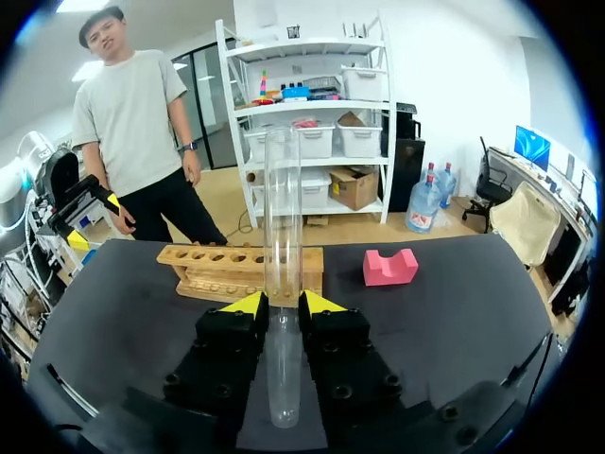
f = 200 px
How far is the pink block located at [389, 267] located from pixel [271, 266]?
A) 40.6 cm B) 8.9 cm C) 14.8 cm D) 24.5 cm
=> D
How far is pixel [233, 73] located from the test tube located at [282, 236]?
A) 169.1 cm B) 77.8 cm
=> A
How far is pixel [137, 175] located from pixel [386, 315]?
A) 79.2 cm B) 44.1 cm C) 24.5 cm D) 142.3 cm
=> A
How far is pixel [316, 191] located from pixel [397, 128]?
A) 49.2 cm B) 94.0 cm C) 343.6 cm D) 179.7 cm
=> B
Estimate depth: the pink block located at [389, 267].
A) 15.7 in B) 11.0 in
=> B
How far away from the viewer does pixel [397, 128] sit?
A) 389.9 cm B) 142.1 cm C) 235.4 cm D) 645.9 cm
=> B
